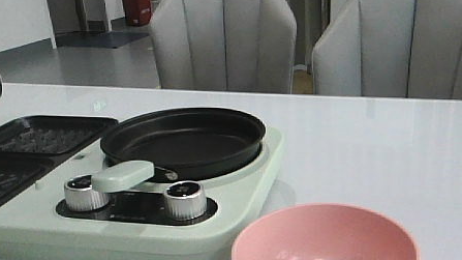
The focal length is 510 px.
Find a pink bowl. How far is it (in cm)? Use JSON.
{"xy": [306, 236], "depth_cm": 41.4}
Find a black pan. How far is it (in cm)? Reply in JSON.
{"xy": [191, 143], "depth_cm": 55.9}
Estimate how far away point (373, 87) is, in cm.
134.4
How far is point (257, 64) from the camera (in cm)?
179.8
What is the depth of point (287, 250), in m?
0.404
